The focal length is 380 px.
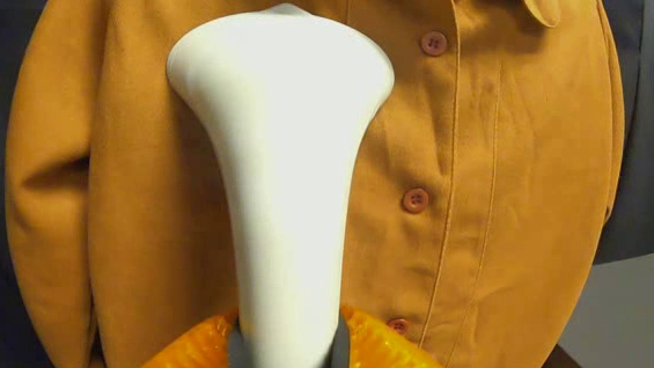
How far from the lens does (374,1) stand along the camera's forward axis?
168 millimetres

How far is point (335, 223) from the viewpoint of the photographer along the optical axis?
0.12 m

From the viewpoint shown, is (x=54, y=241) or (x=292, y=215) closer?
(x=292, y=215)

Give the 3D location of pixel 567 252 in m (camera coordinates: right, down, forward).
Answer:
(0.177, 0.063, 0.235)

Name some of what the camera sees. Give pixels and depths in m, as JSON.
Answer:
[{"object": "mustard-brown button-up jacket", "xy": [504, 153], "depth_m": 0.209}, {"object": "white garment steamer", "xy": [284, 164], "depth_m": 0.114}]

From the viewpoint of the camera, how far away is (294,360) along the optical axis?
10.7cm

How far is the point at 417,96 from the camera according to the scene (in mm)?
187

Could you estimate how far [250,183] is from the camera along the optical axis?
115 millimetres

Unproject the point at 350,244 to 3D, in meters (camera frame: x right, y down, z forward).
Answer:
(0.013, 0.037, 0.199)

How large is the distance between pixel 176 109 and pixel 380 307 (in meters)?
0.17

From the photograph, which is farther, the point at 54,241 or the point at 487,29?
the point at 487,29

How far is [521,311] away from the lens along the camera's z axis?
9.42 inches

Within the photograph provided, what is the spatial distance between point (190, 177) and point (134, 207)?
0.108 feet

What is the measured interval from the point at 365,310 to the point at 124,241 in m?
0.14

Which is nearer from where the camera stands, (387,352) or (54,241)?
(387,352)

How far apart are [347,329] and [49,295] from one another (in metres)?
0.17

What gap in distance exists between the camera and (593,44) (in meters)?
0.22

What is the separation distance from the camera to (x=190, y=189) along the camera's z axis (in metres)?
0.17
